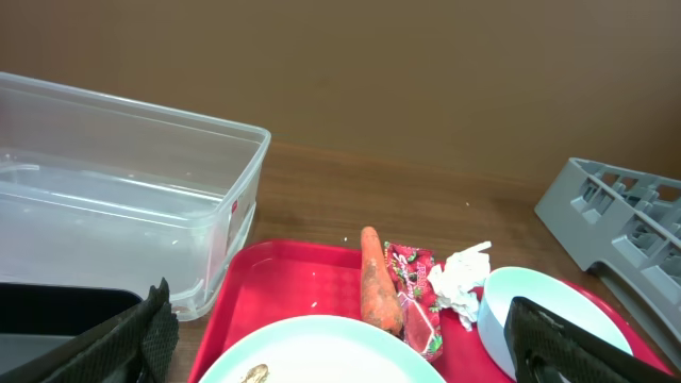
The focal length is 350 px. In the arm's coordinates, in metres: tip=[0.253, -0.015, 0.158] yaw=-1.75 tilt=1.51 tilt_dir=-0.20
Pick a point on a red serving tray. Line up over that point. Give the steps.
Red serving tray: at (292, 278)
Going straight down, the gripper lands: below the image
Offset right in the image ≈ -0.013 m
Offset up in the image ≈ 0.185 m
Image right, in the arm's axes = (cos(yaw), sin(yaw)) = (cos(-1.75), sin(-1.75)) = (-0.178, -0.984)
Image up, in the arm's axes = (-sin(yaw), cos(yaw)) = (0.984, -0.178)
Move = offset right × image right + offset up × image up = -0.013 × (-0.178, -0.984) + 0.185 × (0.984, -0.178) = (0.184, -0.020) m
New position = tip + move = (0.253, -0.015) + (0.184, -0.020) = (0.437, -0.035) m
Length of the move = √(0.184² + (-0.020)²) = 0.185 m
Lined up to begin with (within 0.02 m)? 0.185 ≥ 0.02, so no
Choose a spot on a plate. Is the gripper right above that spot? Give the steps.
Plate: at (315, 349)
Going straight down, the gripper lands: below the image
Offset right in the image ≈ 0.014 m
Offset up in the image ≈ 0.103 m
Image right, in the arm's axes = (cos(yaw), sin(yaw)) = (cos(-1.75), sin(-1.75)) = (-0.178, -0.984)
Image up, in the arm's axes = (-sin(yaw), cos(yaw)) = (0.984, -0.178)
Move = offset right × image right + offset up × image up = 0.014 × (-0.178, -0.984) + 0.103 × (0.984, -0.178) = (0.099, -0.032) m
New position = tip + move = (0.253, -0.015) + (0.099, -0.032) = (0.352, -0.047) m
Length of the move = √(0.099² + (-0.032)²) = 0.104 m
Lined up (within 0.02 m)? 0.104 ≥ 0.02, so no
